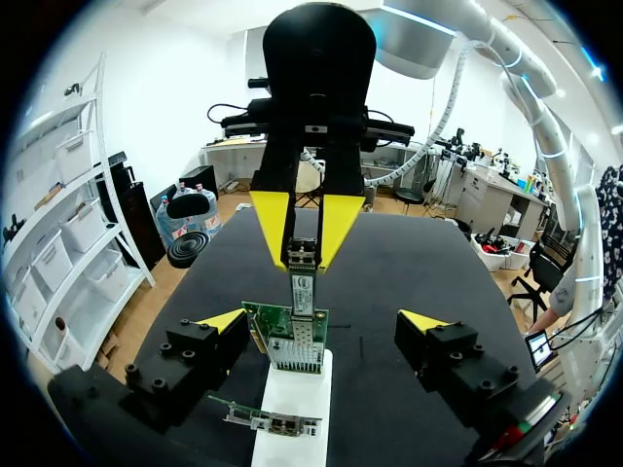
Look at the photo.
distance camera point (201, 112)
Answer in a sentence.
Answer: It's roughly 200.4 centimeters from the lens.
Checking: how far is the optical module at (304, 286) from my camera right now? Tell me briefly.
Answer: 11.1 centimeters from the camera.
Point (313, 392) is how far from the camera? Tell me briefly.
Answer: Roughly 19.6 centimeters.
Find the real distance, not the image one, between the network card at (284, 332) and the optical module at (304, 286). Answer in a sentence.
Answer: That's roughly 6.9 centimeters.
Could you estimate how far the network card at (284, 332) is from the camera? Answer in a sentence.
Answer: I'd estimate 15.4 centimeters.
